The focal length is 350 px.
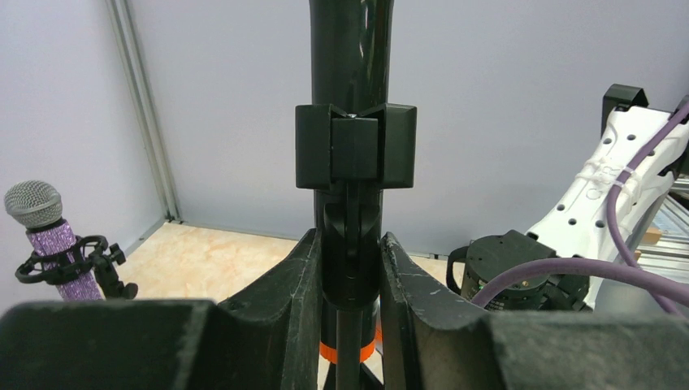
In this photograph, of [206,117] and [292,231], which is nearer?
[206,117]

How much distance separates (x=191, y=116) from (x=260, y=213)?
10.48 inches

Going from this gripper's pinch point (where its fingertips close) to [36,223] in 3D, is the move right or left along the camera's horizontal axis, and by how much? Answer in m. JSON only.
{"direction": "left", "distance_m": 0.369}

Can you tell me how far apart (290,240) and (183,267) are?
0.727ft

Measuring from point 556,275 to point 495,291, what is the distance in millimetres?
118

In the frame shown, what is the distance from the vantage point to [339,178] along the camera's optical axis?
108 millimetres

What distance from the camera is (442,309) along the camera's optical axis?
71 mm

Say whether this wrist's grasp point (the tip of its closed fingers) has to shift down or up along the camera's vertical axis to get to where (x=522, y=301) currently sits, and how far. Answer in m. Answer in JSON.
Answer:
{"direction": "down", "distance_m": 0.059}

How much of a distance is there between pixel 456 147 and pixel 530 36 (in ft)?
0.74

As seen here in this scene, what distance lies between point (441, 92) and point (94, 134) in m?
0.65

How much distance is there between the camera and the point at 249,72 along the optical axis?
69.2 centimetres

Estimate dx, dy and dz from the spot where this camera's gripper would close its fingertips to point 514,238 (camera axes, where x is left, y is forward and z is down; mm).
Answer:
(-128, 124, 15)

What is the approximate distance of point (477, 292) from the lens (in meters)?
0.26

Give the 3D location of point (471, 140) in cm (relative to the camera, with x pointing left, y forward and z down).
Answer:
(-23.8, 68.7, -10.6)

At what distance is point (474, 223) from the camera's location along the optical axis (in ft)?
2.53

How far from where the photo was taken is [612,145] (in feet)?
1.15

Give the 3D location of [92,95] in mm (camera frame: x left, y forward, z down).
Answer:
(472, 635, -182)

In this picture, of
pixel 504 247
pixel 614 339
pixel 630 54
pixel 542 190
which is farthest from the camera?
pixel 542 190

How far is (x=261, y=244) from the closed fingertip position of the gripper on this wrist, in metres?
0.65

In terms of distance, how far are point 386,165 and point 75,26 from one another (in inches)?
28.88

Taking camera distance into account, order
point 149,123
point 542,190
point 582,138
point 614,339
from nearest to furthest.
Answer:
point 614,339, point 582,138, point 542,190, point 149,123

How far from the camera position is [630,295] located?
0.65 meters

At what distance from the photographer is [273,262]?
2.340 ft

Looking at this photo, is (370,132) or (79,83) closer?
(370,132)

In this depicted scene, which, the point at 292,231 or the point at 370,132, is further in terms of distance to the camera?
the point at 292,231

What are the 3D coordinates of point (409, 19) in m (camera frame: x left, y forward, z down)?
(-0.101, 0.602, -0.303)

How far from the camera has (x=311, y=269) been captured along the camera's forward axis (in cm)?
10.1
